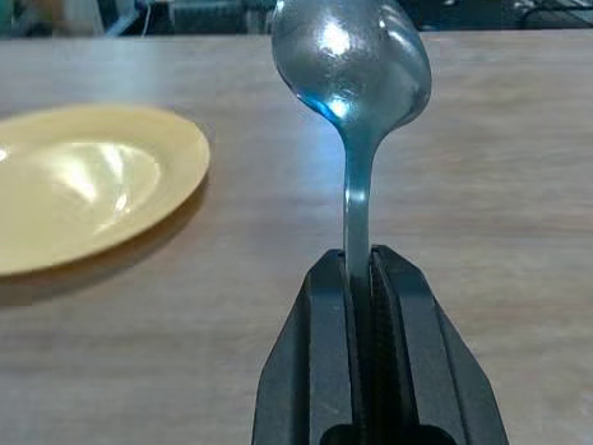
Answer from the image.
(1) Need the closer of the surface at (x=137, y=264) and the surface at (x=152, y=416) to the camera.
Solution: The surface at (x=152, y=416).
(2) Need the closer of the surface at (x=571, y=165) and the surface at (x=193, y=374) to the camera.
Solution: The surface at (x=193, y=374).
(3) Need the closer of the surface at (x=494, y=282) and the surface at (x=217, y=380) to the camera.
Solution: The surface at (x=217, y=380).
